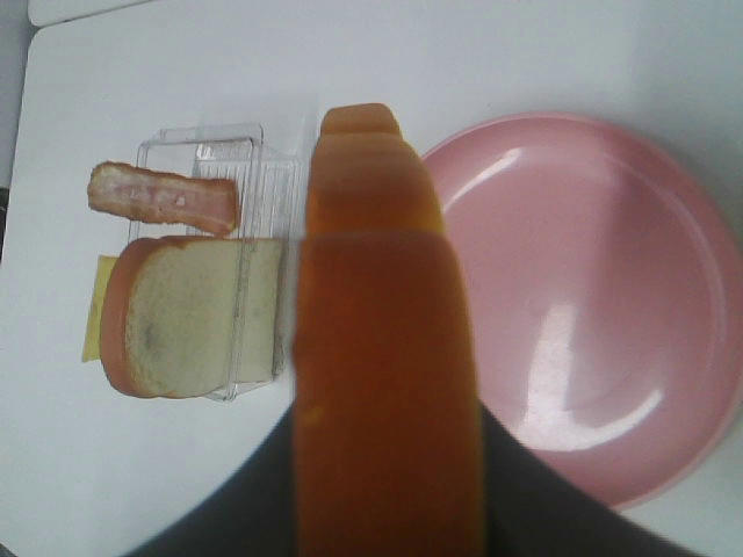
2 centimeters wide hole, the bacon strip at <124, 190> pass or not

no

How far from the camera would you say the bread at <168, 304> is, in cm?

34.1

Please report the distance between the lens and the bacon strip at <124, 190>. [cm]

45.3

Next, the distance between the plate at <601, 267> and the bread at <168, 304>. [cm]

24.2

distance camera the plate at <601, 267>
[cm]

30.3

